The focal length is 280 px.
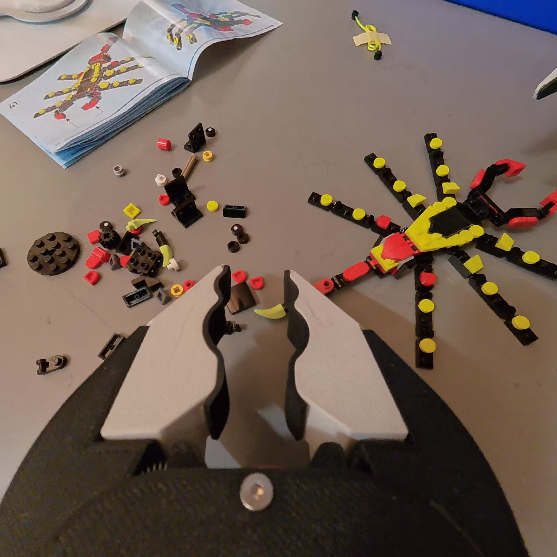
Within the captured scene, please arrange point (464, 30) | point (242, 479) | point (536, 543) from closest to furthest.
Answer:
point (242, 479), point (536, 543), point (464, 30)

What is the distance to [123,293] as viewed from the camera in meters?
0.172

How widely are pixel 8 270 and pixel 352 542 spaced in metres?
0.237

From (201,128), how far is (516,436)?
0.277 metres

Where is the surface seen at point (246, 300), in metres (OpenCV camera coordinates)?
(-0.020, 0.015, 0.170)

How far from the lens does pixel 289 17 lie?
315mm

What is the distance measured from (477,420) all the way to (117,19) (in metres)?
0.457

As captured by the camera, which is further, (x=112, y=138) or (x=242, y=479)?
(x=112, y=138)

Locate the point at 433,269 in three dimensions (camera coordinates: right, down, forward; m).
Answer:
(0.099, -0.004, 0.190)

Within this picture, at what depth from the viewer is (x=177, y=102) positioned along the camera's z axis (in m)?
0.254

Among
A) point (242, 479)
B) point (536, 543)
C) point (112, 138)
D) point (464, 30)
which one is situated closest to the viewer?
point (242, 479)

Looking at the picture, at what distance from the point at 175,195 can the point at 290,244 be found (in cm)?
8.9

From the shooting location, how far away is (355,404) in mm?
69

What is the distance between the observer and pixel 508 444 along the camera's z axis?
5.72 inches

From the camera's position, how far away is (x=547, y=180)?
0.743 ft

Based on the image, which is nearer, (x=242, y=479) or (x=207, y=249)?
(x=242, y=479)

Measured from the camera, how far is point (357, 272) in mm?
171

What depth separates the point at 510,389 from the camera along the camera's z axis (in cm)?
15.8

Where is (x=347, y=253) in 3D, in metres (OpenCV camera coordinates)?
(0.045, -0.015, 0.193)

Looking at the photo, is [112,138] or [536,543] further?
[112,138]

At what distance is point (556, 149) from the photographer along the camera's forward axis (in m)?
0.241

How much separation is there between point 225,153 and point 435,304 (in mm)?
187

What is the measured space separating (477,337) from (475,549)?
15.4 centimetres
